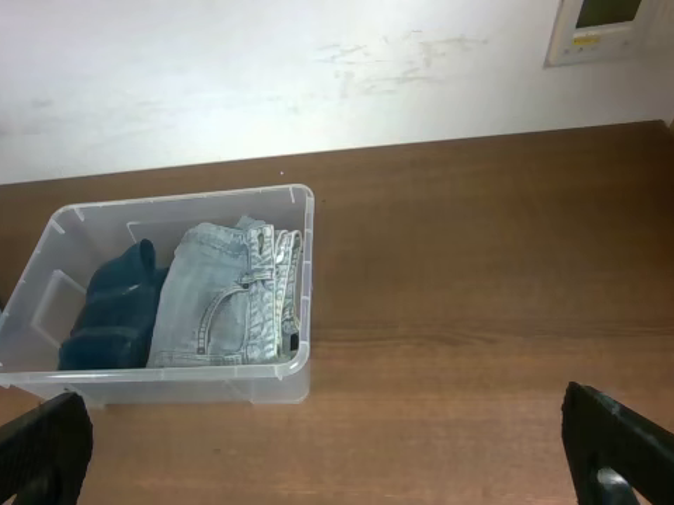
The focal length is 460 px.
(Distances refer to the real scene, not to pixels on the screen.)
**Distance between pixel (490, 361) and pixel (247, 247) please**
34.8 centimetres

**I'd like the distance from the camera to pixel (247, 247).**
61.2 centimetres

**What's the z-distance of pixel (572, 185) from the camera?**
77.0 centimetres

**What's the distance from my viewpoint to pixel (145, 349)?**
58.2 centimetres

